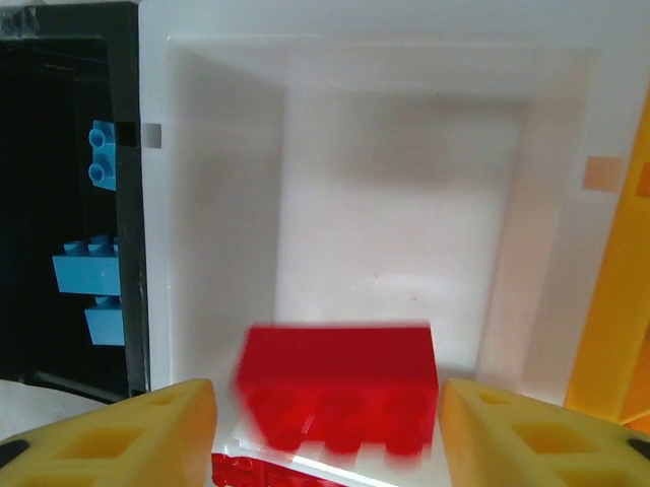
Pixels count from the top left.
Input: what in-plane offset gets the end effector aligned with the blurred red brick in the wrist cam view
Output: 2mm right / 1mm up.
